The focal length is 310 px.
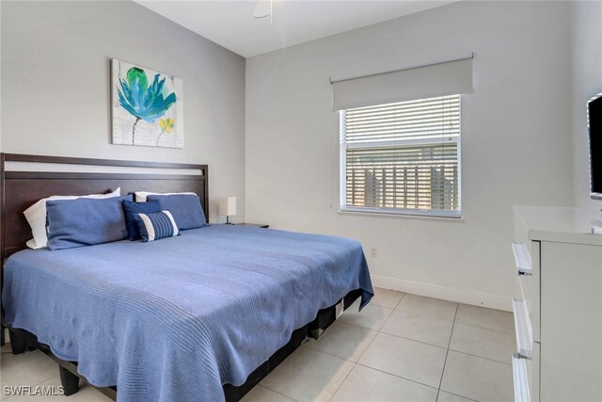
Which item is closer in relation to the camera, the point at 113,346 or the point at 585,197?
the point at 113,346

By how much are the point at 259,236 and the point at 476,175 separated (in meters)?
2.09

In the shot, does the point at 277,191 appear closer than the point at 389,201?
No

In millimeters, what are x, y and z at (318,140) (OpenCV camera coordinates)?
(211, -731, 3725)

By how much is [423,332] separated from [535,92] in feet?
7.23

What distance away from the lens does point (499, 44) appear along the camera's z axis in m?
2.72

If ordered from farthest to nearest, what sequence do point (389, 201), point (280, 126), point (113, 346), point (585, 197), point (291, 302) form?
point (280, 126), point (389, 201), point (585, 197), point (291, 302), point (113, 346)

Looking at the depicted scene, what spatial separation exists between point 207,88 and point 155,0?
1.01 metres

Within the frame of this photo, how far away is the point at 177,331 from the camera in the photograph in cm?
111

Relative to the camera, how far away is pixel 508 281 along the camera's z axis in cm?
277

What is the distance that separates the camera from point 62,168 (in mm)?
2492

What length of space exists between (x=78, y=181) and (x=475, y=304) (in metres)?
3.71

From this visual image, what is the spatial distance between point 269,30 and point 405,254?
9.60 ft

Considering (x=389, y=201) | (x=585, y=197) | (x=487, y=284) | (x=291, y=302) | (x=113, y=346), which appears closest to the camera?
(x=113, y=346)

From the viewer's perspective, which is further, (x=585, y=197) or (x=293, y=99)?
(x=293, y=99)

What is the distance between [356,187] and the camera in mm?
3576

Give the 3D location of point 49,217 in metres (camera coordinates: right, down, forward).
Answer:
(-1.79, 0.11, 2.18)

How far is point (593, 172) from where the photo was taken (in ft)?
4.70

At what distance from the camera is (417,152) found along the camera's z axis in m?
3.19

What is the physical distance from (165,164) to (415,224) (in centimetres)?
271

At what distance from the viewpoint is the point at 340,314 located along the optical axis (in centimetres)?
251

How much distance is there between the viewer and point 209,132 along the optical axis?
379 cm

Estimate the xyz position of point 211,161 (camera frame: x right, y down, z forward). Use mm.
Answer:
(-1124, -494, 3836)
